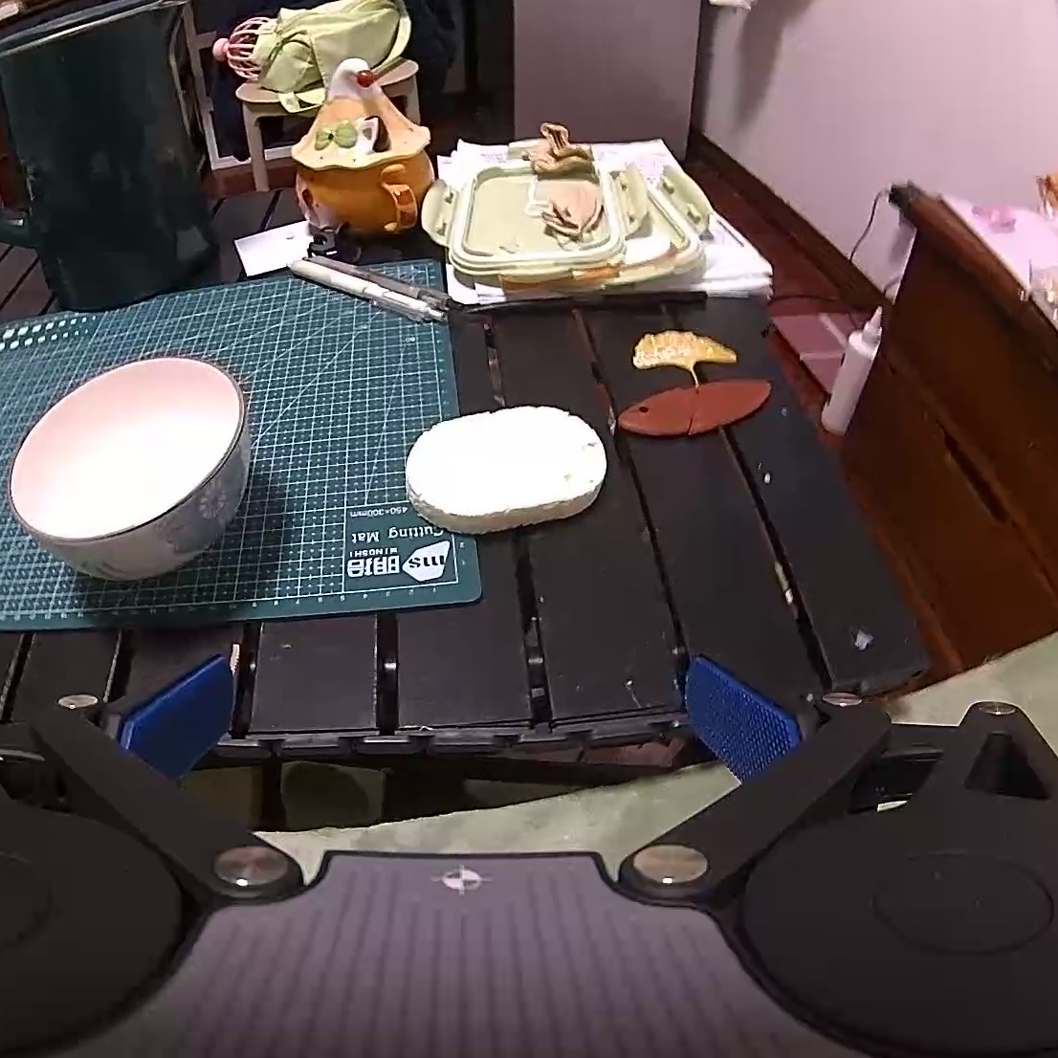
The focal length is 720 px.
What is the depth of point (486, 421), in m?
0.351
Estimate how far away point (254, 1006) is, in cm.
3.9
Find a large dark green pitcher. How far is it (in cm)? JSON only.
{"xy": [86, 88], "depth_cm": 37.6}
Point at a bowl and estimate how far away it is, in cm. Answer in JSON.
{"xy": [128, 476], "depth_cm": 29.8}
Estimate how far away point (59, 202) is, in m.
0.422
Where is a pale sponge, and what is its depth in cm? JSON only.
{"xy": [521, 464], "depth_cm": 33.1}
